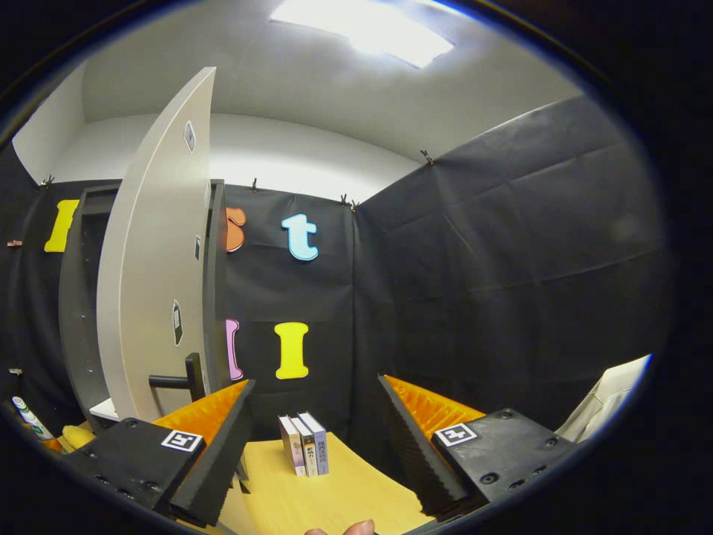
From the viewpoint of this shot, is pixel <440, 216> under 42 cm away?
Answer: No.
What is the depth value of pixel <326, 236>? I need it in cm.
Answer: 118.5 cm.
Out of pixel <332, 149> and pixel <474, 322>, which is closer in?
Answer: Pixel <474, 322>.
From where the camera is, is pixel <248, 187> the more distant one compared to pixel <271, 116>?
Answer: No.
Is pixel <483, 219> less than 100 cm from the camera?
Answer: Yes.
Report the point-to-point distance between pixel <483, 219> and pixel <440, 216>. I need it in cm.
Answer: 18.2 cm.
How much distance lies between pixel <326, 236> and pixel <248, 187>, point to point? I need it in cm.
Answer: 49.2 cm.
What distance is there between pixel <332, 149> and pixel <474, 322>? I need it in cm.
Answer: 160.8 cm.
